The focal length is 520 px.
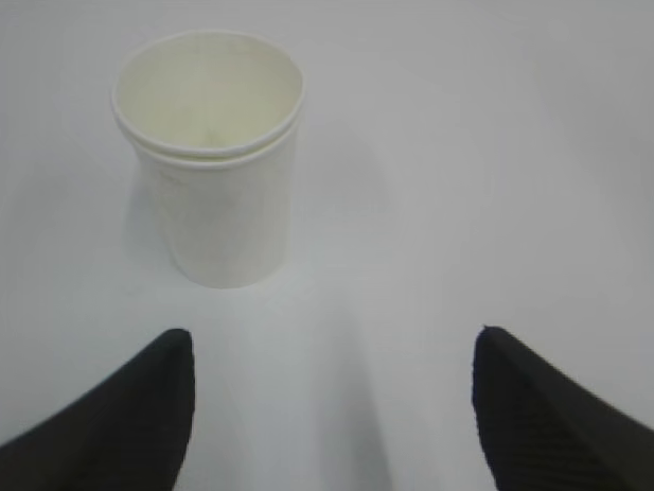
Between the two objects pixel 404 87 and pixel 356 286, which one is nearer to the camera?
pixel 356 286

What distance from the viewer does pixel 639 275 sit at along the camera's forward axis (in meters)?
0.25

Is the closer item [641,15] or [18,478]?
[18,478]

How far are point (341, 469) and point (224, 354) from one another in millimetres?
63

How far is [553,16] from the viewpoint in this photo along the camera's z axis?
1.417 ft

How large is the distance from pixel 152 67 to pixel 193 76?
2.1cm

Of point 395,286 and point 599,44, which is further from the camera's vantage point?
point 599,44

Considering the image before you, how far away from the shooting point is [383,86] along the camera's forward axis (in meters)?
0.35

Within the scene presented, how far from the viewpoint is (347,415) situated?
0.646 feet

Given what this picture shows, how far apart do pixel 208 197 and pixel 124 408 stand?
0.10 meters

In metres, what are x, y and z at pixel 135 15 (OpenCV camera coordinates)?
(-0.145, -0.173, 0.390)

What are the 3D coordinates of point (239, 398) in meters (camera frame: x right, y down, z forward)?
(-0.033, 0.057, 0.199)

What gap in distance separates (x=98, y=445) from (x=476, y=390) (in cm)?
7.9

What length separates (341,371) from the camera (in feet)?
0.68

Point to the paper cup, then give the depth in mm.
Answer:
(209, 162), 166 mm

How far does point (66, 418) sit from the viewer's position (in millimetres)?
83

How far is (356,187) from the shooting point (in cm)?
28.0

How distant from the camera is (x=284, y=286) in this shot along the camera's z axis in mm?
235
